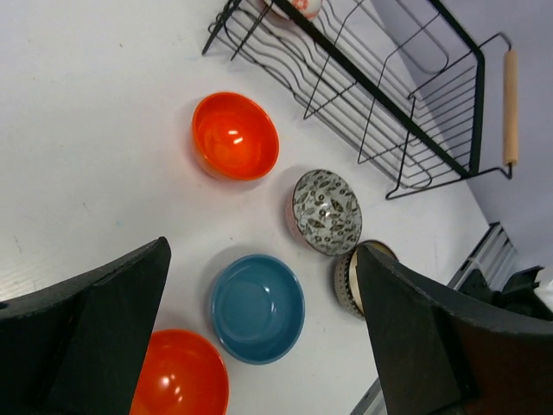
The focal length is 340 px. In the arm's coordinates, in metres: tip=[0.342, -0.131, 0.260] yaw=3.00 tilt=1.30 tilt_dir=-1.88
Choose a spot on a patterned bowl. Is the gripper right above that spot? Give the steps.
Patterned bowl: at (323, 216)
Spot straight below the gripper: (144, 299)
Offset right in the image ≈ 0.227 m
Offset up in the image ≈ 0.133 m
Image right, in the arm's axes = (cos(yaw), sin(yaw)) = (cos(3.00), sin(3.00)) = (-0.990, 0.141)
Image up, in the arm's axes = (-sin(yaw), cos(yaw)) = (-0.141, -0.990)
Move = offset right * image right + offset up * image up = 0.227 * (-0.990, 0.141) + 0.133 * (-0.141, -0.990) = (-0.243, -0.100) m
Goal = tip + move = (0.342, -0.131) + (-0.243, -0.100) = (0.099, -0.231) m
Distance to move = sqrt((-0.243)^2 + (-0.100)^2) = 0.263 m
Lined up (within 0.02 m)? 0.263 >= 0.02, so no
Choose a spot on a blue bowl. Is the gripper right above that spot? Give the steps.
Blue bowl: at (257, 306)
Spot straight below the gripper: (144, 299)
Offset right in the image ≈ 0.129 m
Offset up in the image ≈ 0.001 m
Image right, in the arm's axes = (cos(yaw), sin(yaw)) = (cos(3.00), sin(3.00)) = (-0.990, 0.141)
Image up, in the arm's axes = (-sin(yaw), cos(yaw)) = (-0.141, -0.990)
Move = offset right * image right + offset up * image up = 0.129 * (-0.990, 0.141) + 0.001 * (-0.141, -0.990) = (-0.128, 0.017) m
Goal = tip + move = (0.342, -0.131) + (-0.128, 0.017) = (0.214, -0.114) m
Distance to move = sqrt((-0.128)^2 + 0.017^2) = 0.129 m
Lined up (within 0.02 m)? 0.129 >= 0.02, so no
